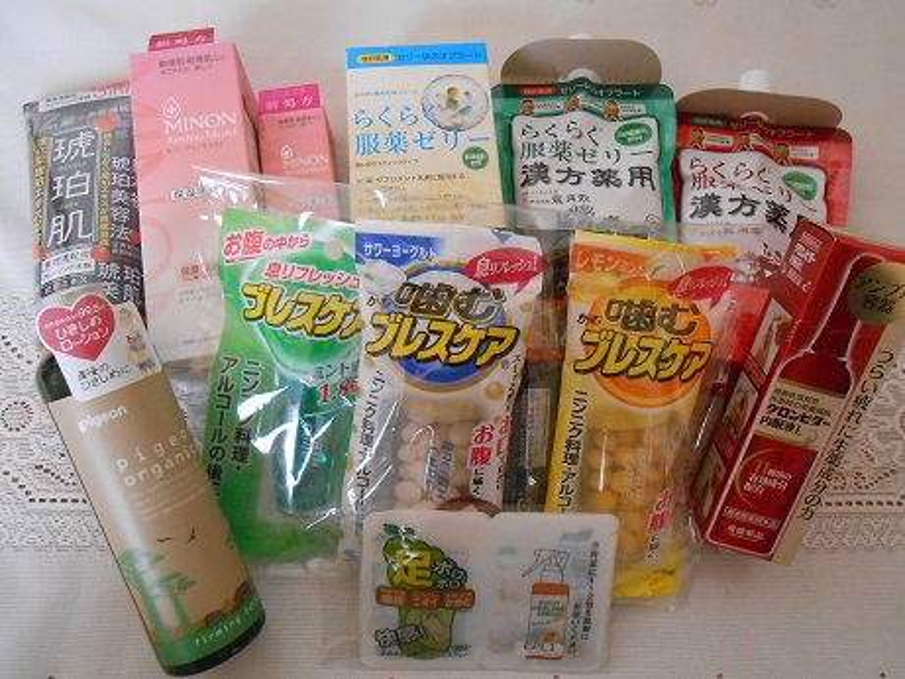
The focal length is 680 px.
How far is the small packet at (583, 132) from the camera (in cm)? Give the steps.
Opposite edges: (587, 38), (586, 216)
Real size ≈ 9.7 cm
Size in pixels = sqrt((587 - 586)^2 + (216 - 38)^2) = 178 px
Depth = focal length * real size / size in pixels = 680 * 9.7 / 178 = 37.1 cm
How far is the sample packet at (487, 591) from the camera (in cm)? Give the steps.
Opposite edges: (359, 585), (612, 592)
Real size ≈ 11.1 cm
Size in pixels = sqrt((612 - 359)^2 + (592 - 585)^2) = 253 px
Depth = focal length * real size / size in pixels = 680 * 11.1 / 253 = 29.8 cm
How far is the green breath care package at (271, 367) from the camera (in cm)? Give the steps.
Opposite edges: (278, 177), (283, 562)
Real size ≈ 17.6 cm
Size in pixels = sqrt((283 - 278)^2 + (562 - 177)^2) = 385 px
Depth = focal length * real size / size in pixels = 680 * 17.6 / 385 = 31.1 cm
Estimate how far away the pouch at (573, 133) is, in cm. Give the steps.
Opposite edges: (583, 39), (585, 217)
Real size ≈ 9.7 cm
Size in pixels = sqrt((585 - 583)^2 + (217 - 39)^2) = 178 px
Depth = focal length * real size / size in pixels = 680 * 9.7 / 178 = 37.1 cm
